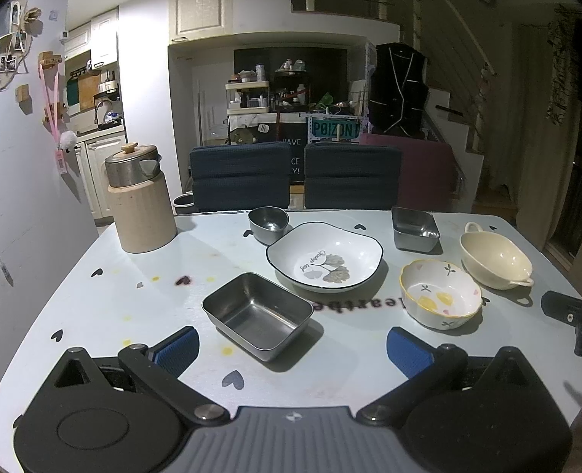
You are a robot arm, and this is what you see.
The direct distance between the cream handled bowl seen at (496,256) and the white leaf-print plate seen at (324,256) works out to 38.5 cm.
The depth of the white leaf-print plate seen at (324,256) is 53.1 cm.
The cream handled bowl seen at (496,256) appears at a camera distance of 50.4 cm.
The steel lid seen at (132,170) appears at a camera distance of 48.3 cm.
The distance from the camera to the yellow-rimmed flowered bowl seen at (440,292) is 42.2 cm.
